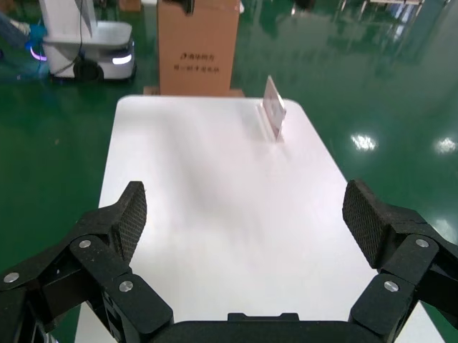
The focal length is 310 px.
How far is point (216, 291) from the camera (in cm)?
52.5
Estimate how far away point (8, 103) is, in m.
2.241
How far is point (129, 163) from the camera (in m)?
0.742
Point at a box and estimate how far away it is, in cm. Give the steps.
Location: (196, 36)
Edge pixels: (158, 47), (234, 47)
Span in the image = 234 − 158 = 76 px
Physical span ≈ 38.5 cm
Depth = focal length × physical span / span in the image = 310 × 38.5 / 76 = 157.0 cm
